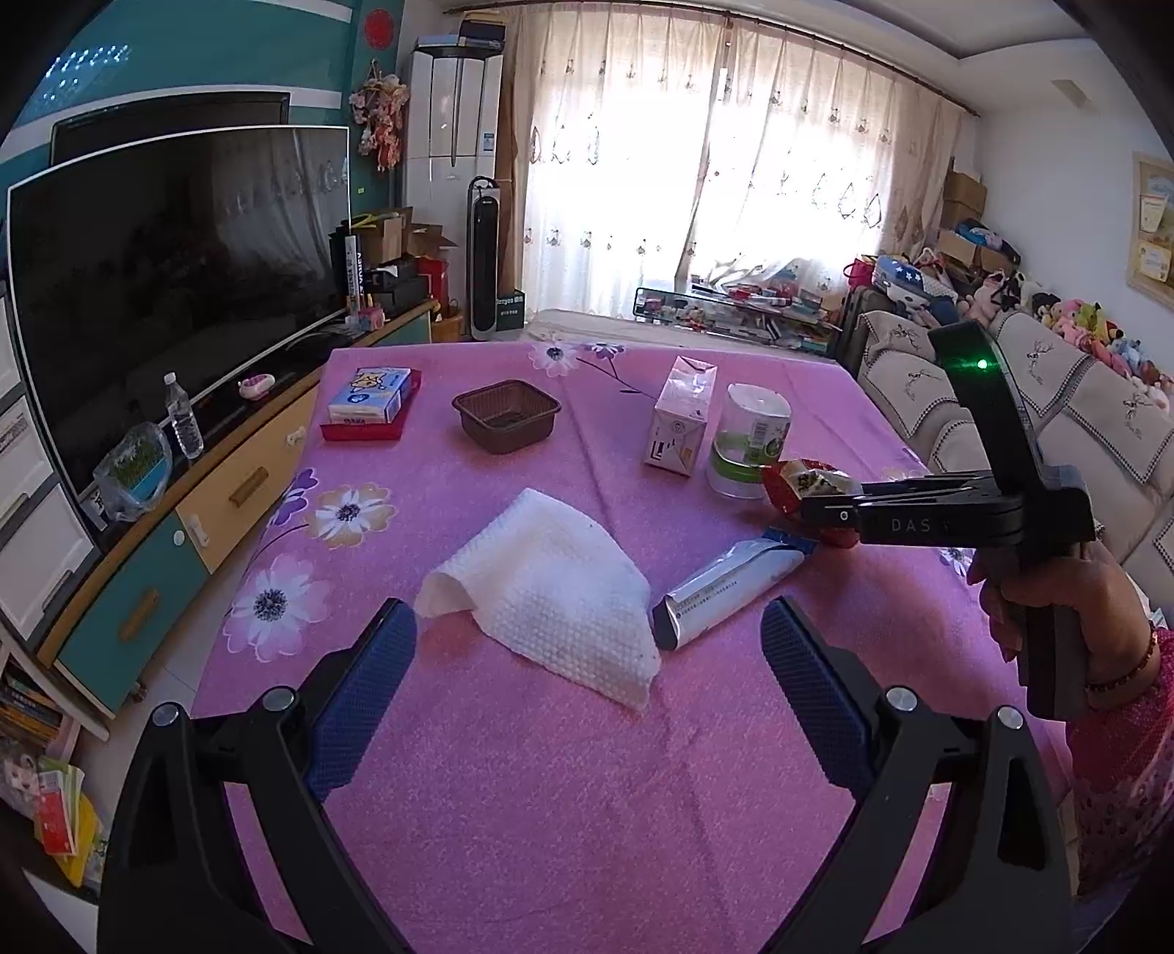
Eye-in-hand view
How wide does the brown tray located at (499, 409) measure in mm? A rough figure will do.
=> 78 millimetres
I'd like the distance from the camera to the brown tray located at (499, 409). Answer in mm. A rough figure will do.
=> 381 millimetres
